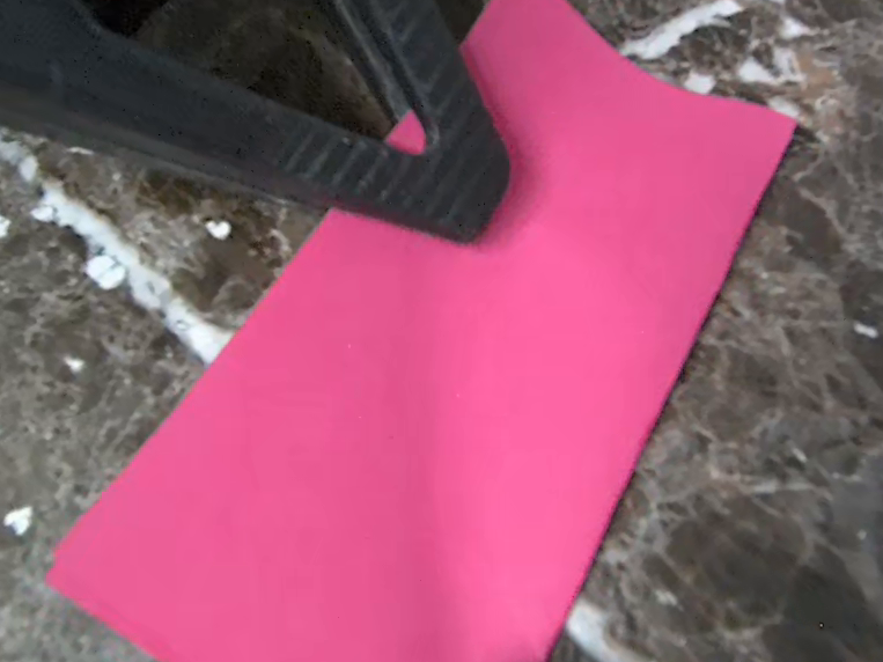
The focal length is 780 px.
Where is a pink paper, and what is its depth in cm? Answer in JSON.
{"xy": [336, 546], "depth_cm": 11.2}
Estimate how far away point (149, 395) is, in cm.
12.8
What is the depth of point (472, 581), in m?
0.11
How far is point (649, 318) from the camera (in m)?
0.12
